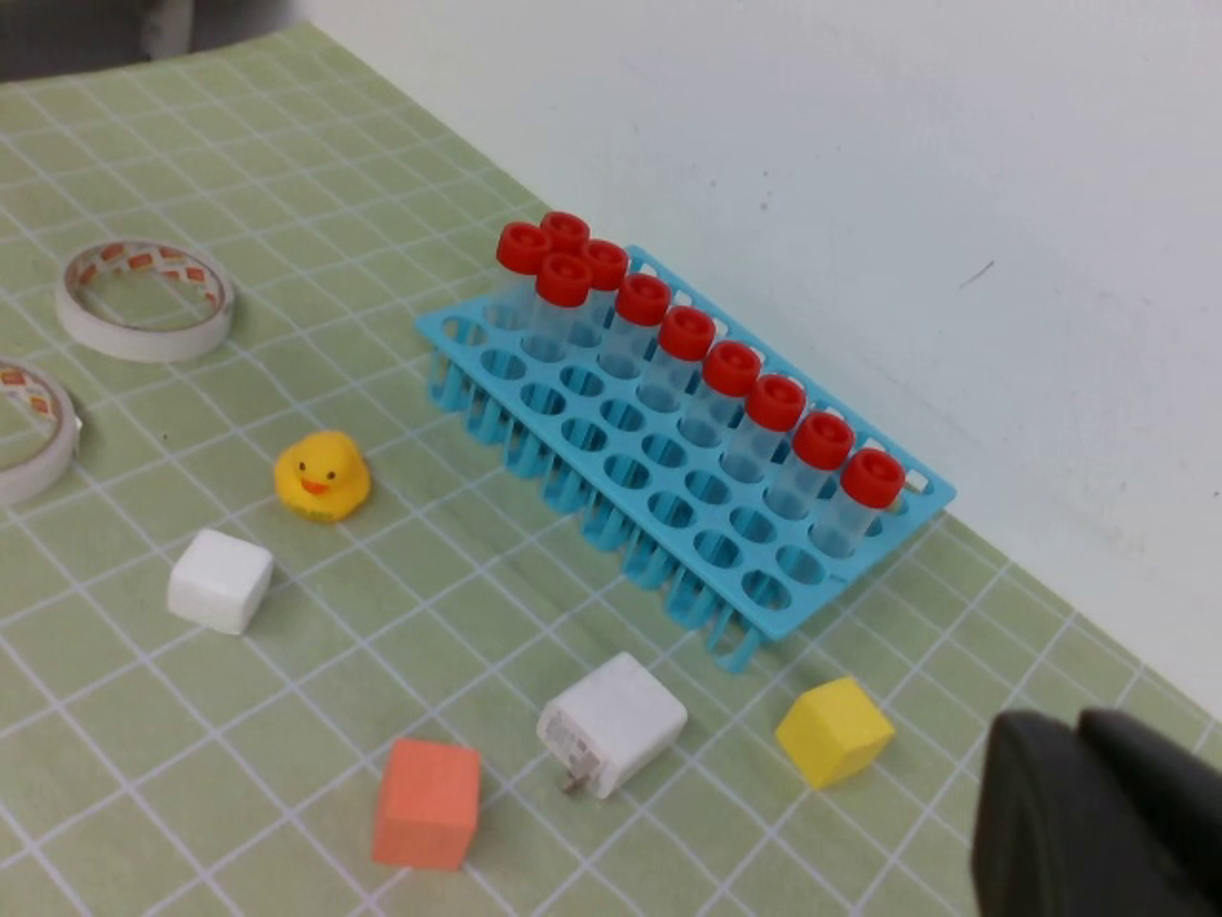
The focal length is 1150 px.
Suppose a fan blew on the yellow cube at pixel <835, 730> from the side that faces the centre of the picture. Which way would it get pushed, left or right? right
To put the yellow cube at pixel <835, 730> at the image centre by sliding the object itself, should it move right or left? left
